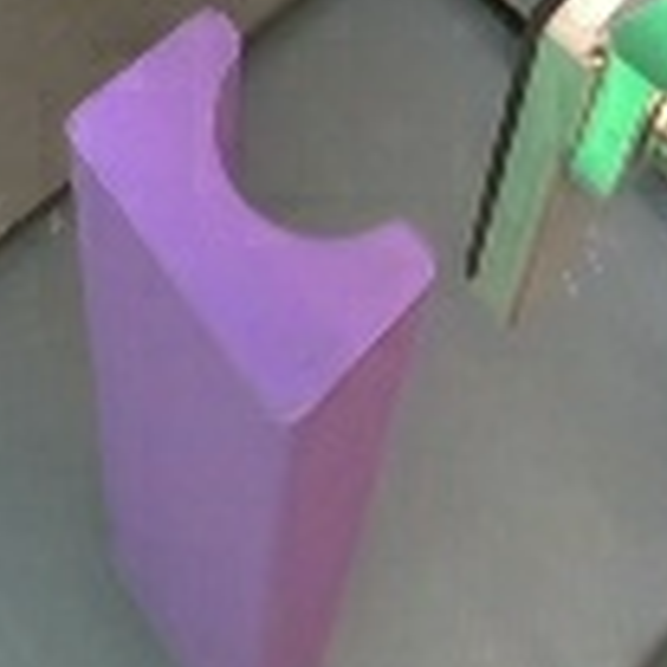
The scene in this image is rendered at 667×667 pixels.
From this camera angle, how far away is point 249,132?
1.203 feet

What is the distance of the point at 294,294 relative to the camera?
16.4cm

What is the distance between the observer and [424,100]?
15.07 inches

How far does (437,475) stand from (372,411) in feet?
0.464

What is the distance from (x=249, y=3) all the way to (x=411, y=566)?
0.545ft

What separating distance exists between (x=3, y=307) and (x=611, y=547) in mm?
200

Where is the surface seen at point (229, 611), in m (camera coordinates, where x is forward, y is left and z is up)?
(0.225, 0.023, -0.045)

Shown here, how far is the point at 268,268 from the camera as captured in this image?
0.165 metres

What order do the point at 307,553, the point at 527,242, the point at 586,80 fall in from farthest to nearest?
the point at 307,553 > the point at 527,242 > the point at 586,80

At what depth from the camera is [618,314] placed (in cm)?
35.6

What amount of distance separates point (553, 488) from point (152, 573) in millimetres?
132

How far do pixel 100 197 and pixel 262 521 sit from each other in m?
0.052

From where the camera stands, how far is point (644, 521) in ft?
1.071

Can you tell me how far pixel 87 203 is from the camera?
179 mm

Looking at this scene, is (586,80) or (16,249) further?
(16,249)

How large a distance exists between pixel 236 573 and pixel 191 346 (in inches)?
1.97

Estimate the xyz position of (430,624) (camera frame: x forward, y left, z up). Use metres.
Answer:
(0.304, -0.027, -0.063)

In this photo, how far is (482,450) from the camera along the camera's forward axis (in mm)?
329

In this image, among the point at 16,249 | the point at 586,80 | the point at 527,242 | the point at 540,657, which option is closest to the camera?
the point at 586,80

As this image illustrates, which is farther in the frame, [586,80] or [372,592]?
[372,592]

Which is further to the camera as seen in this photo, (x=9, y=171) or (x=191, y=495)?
(x=9, y=171)

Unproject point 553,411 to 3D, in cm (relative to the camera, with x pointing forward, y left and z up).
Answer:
(33.8, -7.0, -1.8)

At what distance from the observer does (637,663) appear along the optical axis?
0.309 meters
